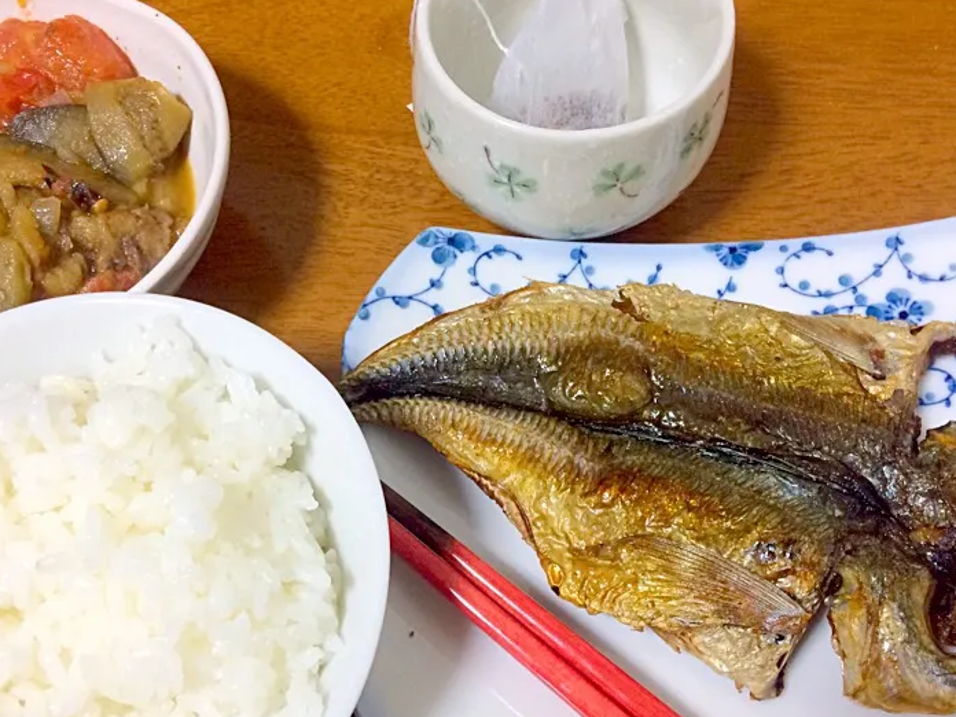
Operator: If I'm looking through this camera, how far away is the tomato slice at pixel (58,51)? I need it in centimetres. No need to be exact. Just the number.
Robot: 34
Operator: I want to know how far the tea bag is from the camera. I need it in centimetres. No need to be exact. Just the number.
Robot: 34
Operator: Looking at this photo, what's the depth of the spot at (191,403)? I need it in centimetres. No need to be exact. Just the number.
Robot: 28
